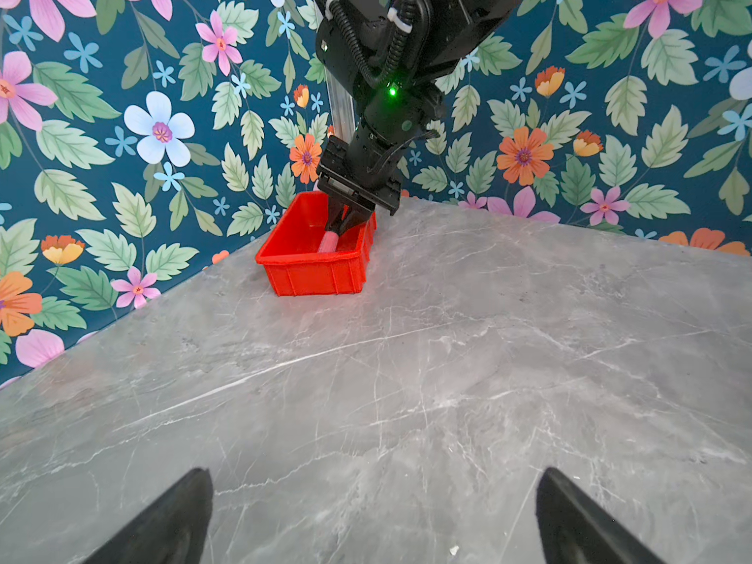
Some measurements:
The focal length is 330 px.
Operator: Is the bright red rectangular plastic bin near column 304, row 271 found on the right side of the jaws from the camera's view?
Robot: No.
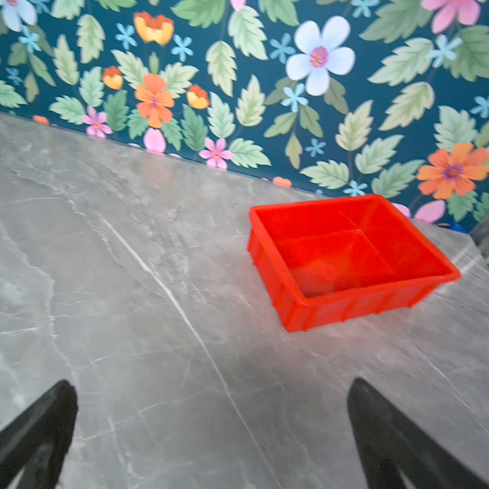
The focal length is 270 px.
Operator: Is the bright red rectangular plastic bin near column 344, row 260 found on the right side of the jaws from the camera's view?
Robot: Yes.
